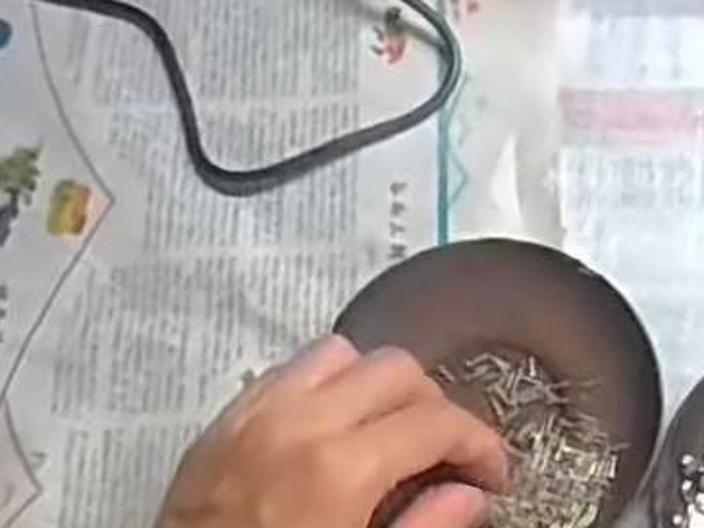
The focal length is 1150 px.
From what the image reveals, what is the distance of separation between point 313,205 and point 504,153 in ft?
0.242

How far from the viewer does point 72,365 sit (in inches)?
17.34

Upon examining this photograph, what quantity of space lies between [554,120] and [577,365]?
10.0 cm

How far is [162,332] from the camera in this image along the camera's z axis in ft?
1.428

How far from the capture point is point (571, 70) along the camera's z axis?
44.1 centimetres

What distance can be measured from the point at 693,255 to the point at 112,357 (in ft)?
0.690

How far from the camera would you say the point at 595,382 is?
385 mm

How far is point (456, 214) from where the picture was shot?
428 millimetres

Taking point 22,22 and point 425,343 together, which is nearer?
point 425,343

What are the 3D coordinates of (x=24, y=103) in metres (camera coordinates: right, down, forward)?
(-0.122, -0.061, 0.489)

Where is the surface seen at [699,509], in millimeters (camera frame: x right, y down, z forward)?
(111, 79, 354)

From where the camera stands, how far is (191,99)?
0.471 meters

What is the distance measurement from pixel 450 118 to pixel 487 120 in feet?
0.047

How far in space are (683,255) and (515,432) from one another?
3.49 inches

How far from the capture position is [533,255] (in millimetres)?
401

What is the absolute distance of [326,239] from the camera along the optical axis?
439 millimetres

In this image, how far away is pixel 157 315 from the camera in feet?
1.440

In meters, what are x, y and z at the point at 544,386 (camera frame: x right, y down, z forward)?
(0.066, 0.042, 0.391)

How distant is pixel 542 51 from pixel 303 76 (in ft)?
0.307
